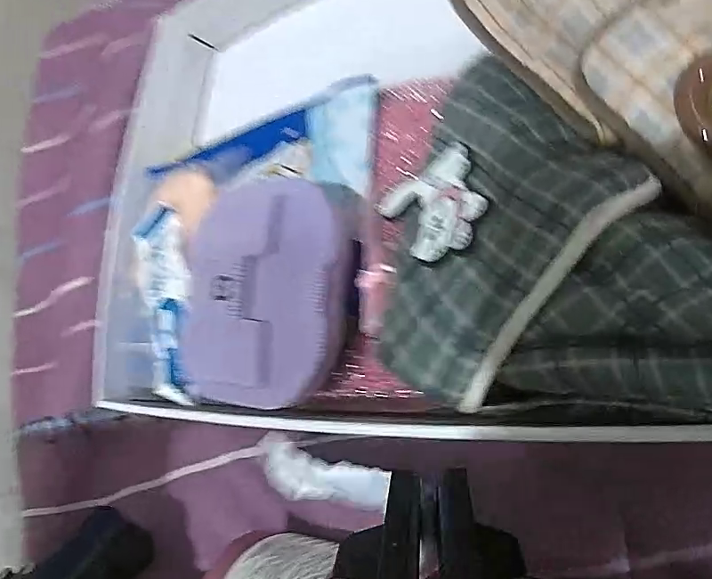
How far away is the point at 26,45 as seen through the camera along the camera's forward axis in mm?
470

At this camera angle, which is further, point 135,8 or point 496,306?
point 135,8

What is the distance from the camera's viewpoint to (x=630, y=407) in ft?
0.291

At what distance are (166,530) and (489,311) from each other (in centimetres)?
17.9

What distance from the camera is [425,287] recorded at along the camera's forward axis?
0.117 metres

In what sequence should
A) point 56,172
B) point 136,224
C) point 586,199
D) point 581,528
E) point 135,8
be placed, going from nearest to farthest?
point 586,199
point 581,528
point 136,224
point 135,8
point 56,172

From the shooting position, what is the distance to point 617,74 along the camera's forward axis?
98 mm

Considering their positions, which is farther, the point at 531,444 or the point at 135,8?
the point at 135,8

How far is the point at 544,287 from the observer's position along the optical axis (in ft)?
0.304

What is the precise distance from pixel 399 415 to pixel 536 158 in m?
0.067

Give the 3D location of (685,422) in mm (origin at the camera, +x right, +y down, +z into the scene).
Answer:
(58, 23, 82)

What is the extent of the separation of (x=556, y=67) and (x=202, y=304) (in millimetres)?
119

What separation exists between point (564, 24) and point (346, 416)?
111 mm

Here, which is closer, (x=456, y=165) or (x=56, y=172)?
(x=456, y=165)

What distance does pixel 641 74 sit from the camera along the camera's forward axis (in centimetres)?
9.5

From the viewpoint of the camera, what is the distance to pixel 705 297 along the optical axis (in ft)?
0.241

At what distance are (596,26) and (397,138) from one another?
73 millimetres

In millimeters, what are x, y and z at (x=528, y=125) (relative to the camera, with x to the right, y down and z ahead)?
(38, -38, 115)

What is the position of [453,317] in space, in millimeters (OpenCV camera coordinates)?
(19, 5, 107)

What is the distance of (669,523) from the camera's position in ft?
0.336

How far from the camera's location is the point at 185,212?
199 millimetres

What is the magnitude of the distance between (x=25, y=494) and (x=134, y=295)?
13.3 cm

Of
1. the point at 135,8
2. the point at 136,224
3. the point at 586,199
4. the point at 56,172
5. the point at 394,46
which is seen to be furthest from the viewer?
the point at 56,172
